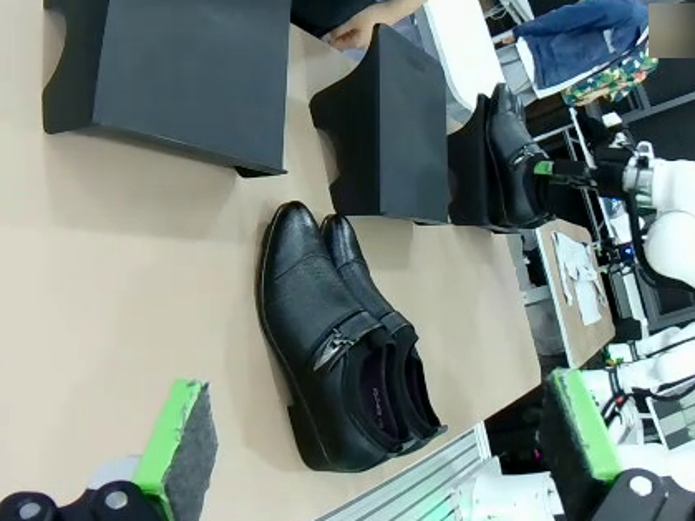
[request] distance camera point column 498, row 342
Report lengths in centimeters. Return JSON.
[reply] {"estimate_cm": 109.6}
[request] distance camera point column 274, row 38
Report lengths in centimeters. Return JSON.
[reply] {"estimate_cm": 54.2}
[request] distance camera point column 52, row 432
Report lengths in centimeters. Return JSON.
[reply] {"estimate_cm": 35.5}
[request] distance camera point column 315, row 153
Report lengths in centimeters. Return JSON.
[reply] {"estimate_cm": 72.9}
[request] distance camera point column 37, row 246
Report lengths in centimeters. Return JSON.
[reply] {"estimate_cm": 38.3}
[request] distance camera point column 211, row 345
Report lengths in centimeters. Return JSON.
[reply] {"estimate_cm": 50.2}
